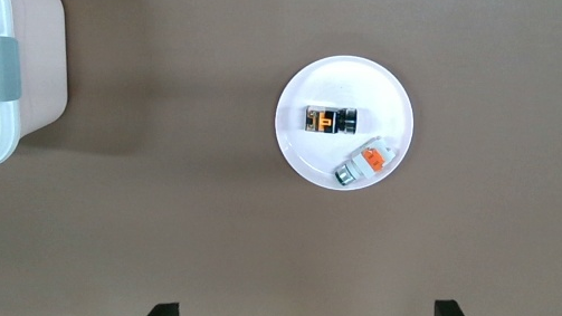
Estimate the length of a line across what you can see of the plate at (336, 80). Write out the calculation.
True size ≈ 18.5 cm
Edge pixels: (275, 123), (412, 123)
Size in the image = 412 - 275 = 137 px
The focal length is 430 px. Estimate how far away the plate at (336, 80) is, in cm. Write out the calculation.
Distance = focal length · true size / size in the image = 430 · 18.5 / 137 = 58.1 cm
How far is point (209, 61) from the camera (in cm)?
57.8
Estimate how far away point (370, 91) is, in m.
0.578
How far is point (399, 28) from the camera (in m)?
0.559
